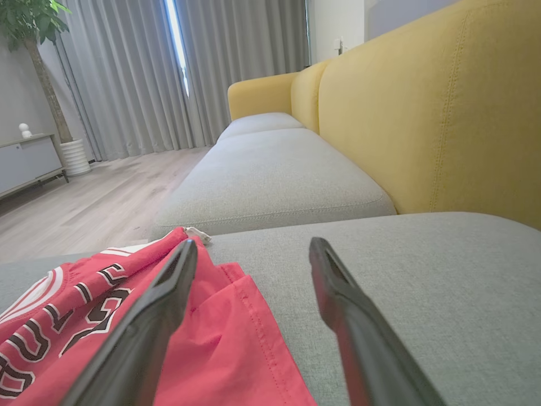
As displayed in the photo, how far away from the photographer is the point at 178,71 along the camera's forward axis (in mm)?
3349

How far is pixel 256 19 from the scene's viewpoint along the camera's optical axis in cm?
320.1

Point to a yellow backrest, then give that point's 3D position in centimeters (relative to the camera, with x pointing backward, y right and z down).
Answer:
(452, 112), at (-49.7, 30.5, -15.1)

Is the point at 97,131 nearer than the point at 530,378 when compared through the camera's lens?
No

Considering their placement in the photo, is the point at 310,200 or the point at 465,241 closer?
the point at 465,241

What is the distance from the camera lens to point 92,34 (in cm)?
316.5

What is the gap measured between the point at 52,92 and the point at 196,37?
1654mm

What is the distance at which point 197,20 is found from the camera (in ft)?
10.422

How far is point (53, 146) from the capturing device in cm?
251.6

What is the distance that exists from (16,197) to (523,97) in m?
3.356

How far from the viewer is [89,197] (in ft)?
6.825

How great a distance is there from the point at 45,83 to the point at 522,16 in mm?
3598

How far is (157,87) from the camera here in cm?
339.3

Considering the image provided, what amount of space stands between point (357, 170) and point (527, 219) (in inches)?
14.03

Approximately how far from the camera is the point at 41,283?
1.081 ft

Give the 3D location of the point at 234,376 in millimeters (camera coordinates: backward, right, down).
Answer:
(-184, -25, 121)

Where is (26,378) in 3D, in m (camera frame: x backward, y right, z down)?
(-0.194, -0.198, 0.141)

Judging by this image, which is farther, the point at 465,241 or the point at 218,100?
the point at 218,100
